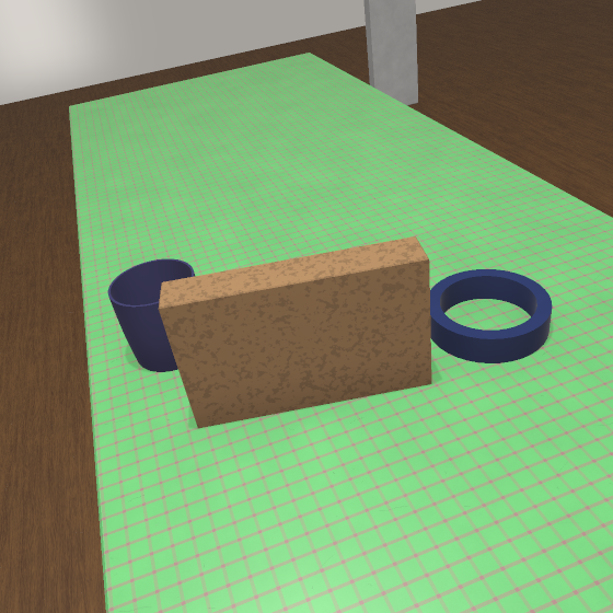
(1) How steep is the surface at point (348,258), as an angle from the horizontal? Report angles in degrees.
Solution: 0
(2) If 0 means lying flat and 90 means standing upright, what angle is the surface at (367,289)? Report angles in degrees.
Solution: 90
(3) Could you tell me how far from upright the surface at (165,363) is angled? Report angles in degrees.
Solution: 6
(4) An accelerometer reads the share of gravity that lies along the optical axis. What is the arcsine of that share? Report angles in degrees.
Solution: 35
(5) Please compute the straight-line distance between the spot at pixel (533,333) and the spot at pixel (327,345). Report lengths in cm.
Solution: 16.1
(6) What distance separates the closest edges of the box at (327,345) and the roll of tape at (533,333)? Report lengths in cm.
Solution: 2.0
